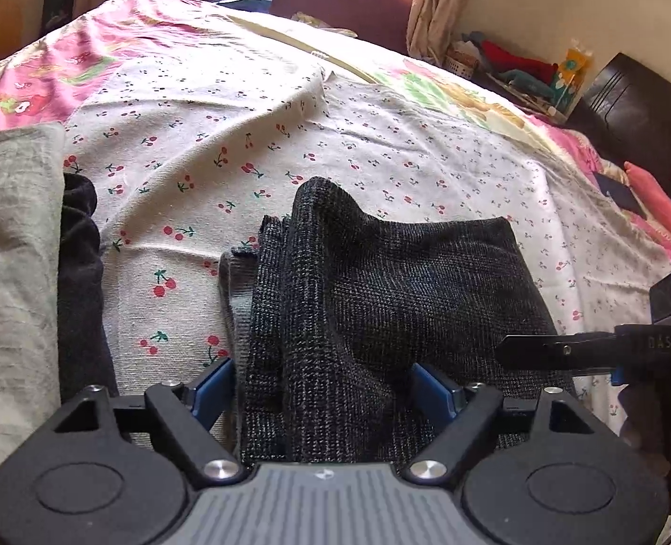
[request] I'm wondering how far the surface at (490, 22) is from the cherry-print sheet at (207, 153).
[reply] About 243.8 cm
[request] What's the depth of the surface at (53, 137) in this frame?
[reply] About 12.9 cm
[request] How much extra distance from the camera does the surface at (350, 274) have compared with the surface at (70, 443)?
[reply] About 12.5 cm
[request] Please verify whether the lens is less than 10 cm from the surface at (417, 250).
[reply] No
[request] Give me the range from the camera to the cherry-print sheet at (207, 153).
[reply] About 23.1 cm
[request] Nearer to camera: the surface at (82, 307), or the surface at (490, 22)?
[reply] The surface at (82, 307)
